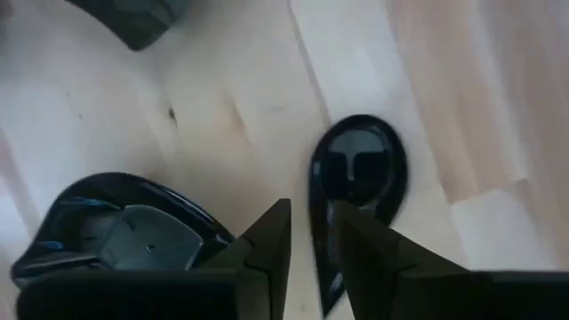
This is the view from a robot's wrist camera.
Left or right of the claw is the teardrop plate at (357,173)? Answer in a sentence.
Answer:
I'd say right.
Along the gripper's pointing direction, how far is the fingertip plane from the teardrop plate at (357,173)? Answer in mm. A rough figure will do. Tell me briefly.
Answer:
42mm along the approach axis.
